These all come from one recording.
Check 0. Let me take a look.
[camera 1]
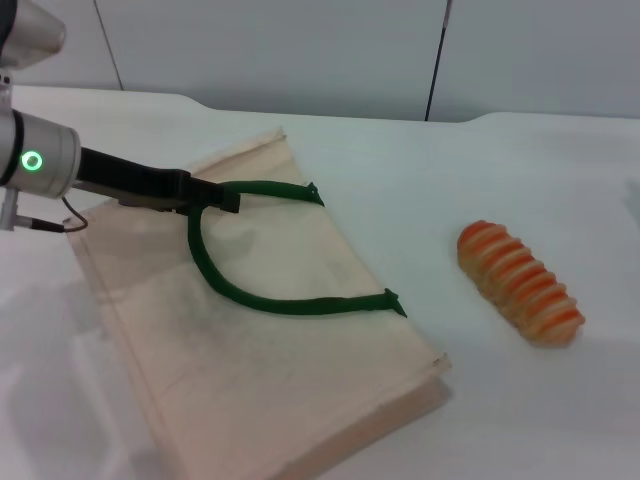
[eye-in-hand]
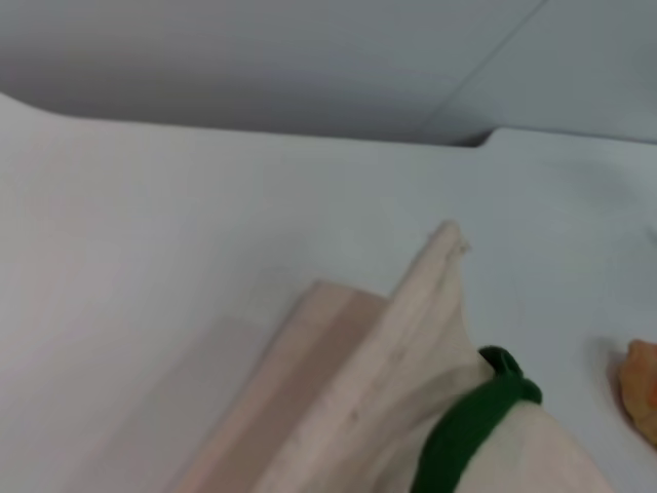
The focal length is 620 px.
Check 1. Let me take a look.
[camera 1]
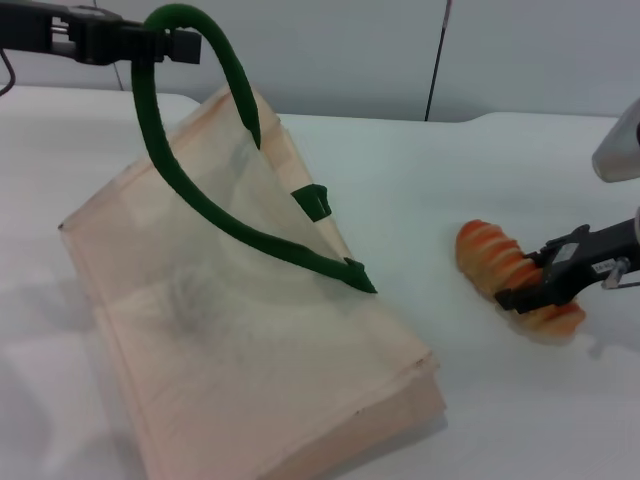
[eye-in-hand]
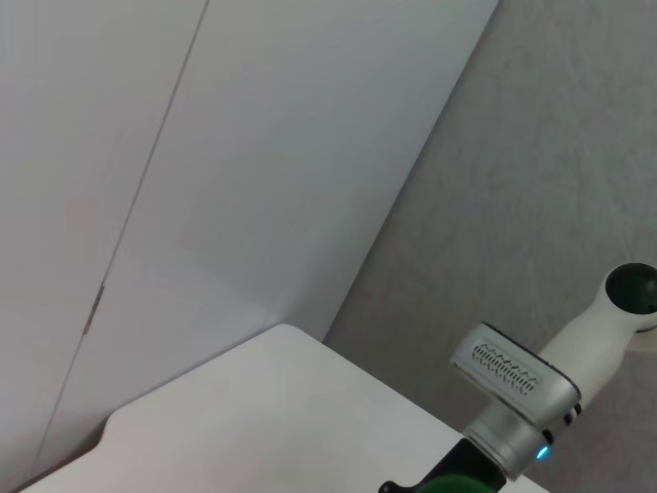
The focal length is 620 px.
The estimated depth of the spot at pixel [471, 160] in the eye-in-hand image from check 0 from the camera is 456 mm.
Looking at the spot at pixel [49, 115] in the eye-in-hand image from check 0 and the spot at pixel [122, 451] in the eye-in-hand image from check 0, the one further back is the spot at pixel [49, 115] in the eye-in-hand image from check 0.
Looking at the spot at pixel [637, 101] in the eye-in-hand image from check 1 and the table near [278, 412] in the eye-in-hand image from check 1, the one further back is the spot at pixel [637, 101] in the eye-in-hand image from check 1.
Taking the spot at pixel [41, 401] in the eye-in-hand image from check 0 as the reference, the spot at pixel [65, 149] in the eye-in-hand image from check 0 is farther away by 59 mm.
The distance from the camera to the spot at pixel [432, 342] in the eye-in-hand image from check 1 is 1189 mm.
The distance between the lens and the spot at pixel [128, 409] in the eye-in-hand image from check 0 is 227 mm.
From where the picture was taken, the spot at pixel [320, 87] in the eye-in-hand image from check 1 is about 613 mm away.
